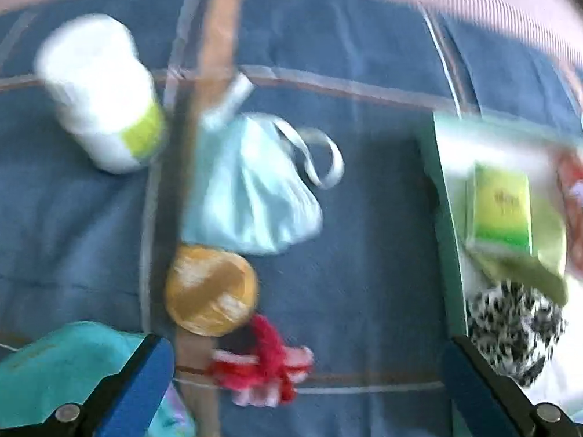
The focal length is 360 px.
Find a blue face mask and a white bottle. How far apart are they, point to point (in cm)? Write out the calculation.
Blue face mask: pixel (249, 202), depth: about 19.8 cm
White bottle: pixel (101, 90), depth: about 14.6 cm
Gap across the image: about 8.9 cm
Depth gap = 19.8 - 14.6 = 5.2 cm
Straight-line distance = sqrt(gap across the image^2 + depth gap^2) = sqrt(8.9^2 + 5.2^2) = 10.3 cm
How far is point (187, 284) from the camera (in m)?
0.190
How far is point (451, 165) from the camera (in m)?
0.251
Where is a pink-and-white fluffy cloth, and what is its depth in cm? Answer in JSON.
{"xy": [262, 380], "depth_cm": 17.5}
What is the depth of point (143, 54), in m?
0.243
